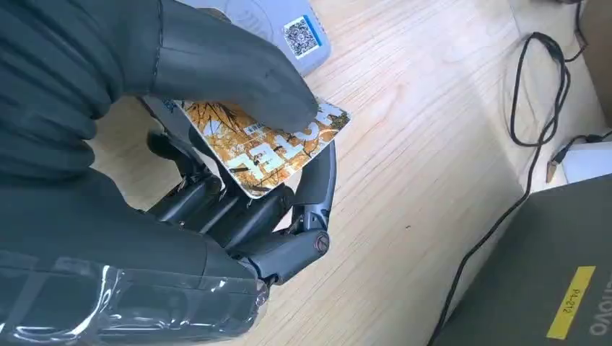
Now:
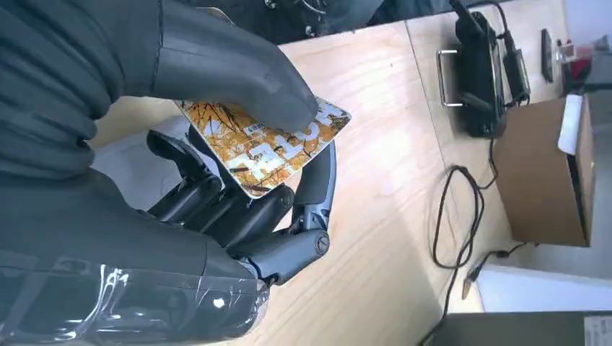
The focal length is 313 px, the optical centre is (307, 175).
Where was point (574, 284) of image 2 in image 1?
out of view
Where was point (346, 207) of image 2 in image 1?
[411, 72]
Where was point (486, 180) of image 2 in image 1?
[572, 53]
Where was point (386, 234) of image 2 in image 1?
[457, 104]
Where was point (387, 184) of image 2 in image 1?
[453, 50]
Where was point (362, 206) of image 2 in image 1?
[428, 72]
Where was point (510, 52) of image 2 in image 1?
out of view
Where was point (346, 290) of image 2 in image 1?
[418, 156]
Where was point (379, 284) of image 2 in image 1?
[453, 154]
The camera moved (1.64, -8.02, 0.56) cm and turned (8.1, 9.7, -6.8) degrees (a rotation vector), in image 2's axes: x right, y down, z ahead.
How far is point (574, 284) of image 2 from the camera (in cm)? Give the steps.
In image 1: out of view, so can't triangulate
Estimated depth ≈ 40.8 cm
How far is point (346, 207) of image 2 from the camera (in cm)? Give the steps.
In image 1: (411, 72)
Lens distortion: small
Without the rotation = (411, 72) rotated by (-8.1, -9.7, 6.8) degrees = (360, 131)
Parallax in y = 131 - 207 = -76 px
Pixels from centre = 131 - 175 = -44 px
Depth = (focal length · move down - pixels from centre · move ahead) / parallax = (313 · (-8.02) - (-44) · 0.56) / (-76) = (-2510.26 - (-24.64)) / (-76) = -2485.62 / (-76) = 32.7 cm
